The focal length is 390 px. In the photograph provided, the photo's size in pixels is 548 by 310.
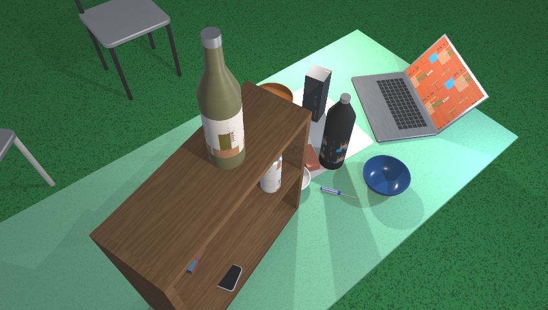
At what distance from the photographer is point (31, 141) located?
7.869 ft

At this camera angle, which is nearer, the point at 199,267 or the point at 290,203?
the point at 199,267

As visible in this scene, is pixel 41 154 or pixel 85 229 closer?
pixel 85 229

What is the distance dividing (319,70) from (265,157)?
62.9 cm

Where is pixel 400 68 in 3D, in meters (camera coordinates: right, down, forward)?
(0.543, -0.372, 1.659)

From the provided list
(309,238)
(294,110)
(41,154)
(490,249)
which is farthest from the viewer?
(41,154)

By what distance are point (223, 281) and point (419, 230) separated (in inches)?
53.73

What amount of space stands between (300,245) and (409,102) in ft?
2.436

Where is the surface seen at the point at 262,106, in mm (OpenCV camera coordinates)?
(-28, -111, 894)

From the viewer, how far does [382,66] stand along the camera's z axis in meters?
1.662

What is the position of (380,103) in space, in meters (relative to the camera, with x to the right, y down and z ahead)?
(0.418, -0.201, 1.516)

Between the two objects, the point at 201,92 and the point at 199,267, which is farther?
the point at 199,267

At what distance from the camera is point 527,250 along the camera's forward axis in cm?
202.9

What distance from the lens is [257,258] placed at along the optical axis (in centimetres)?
112.8

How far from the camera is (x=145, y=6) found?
2.477 m

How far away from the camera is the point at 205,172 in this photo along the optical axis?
0.783 m

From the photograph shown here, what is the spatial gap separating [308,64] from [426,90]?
0.490 m

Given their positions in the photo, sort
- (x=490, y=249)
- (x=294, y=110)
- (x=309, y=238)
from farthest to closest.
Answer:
(x=490, y=249)
(x=309, y=238)
(x=294, y=110)

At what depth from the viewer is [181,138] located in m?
1.412

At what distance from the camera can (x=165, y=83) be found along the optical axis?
107.13 inches

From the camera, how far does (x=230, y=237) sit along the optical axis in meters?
0.934

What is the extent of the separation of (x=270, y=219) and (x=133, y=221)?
21.72 inches

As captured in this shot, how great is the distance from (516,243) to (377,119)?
122.3 cm
